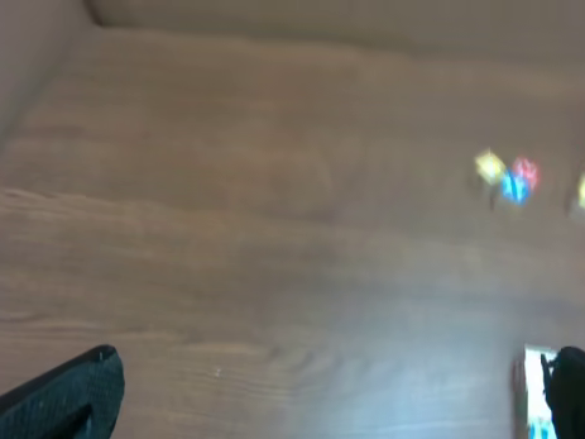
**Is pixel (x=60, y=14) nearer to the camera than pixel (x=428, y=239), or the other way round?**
That's pixel (x=428, y=239).

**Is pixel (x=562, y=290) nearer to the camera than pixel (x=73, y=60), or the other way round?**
That's pixel (x=562, y=290).

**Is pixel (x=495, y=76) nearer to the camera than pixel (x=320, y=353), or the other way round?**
That's pixel (x=320, y=353).

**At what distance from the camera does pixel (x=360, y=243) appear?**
I'd estimate 49.8 cm.

